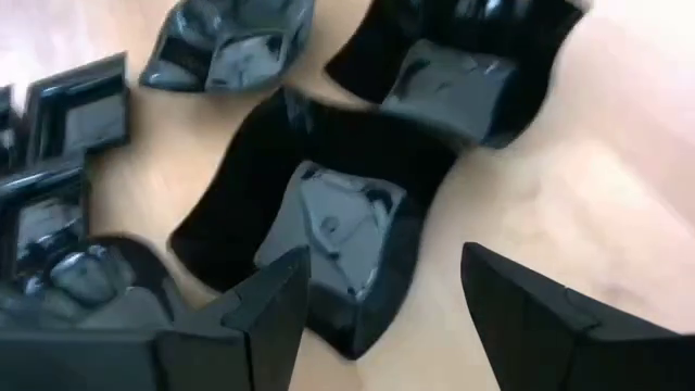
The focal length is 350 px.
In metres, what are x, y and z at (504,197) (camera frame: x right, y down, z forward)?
(0.068, 0.000, 0.153)

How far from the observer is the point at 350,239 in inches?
5.88

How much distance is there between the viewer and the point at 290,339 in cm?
8.2

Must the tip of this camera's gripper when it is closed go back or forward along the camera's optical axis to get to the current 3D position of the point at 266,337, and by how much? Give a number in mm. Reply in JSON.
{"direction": "back", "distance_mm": 42}

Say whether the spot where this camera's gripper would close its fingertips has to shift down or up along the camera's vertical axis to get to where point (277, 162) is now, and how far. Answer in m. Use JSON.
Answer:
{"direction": "up", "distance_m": 0.035}

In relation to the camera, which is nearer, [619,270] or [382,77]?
[619,270]

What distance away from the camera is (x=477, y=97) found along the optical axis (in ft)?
0.57

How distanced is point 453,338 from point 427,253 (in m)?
0.03

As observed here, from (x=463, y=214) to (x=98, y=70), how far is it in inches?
9.00

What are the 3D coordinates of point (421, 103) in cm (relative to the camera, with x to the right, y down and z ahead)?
(3.7, -4.7, 17.8)

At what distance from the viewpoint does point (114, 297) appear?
0.15 metres

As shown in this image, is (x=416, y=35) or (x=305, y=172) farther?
(x=416, y=35)

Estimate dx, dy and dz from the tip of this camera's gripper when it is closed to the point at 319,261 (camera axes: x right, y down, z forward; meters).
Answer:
(-0.023, 0.008, 0.039)

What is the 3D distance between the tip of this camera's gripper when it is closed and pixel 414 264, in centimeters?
3.8

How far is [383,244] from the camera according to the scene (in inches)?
5.71

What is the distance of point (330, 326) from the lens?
0.14 m

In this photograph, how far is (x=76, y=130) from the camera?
206 mm

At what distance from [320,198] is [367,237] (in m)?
0.03

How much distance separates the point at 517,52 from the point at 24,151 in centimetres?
27.6

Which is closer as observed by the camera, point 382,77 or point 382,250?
point 382,250

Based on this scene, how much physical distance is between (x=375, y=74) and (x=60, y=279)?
175 millimetres

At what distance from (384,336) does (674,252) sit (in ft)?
0.38

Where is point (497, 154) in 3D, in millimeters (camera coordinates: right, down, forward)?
(69, -20, 162)

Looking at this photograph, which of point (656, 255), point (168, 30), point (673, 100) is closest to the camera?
point (656, 255)

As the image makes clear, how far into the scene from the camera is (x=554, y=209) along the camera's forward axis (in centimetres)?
14.7

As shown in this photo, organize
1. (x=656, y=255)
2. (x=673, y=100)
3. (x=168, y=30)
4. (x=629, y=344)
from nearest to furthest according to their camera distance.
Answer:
(x=629, y=344) → (x=656, y=255) → (x=673, y=100) → (x=168, y=30)

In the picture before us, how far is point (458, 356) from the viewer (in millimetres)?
131
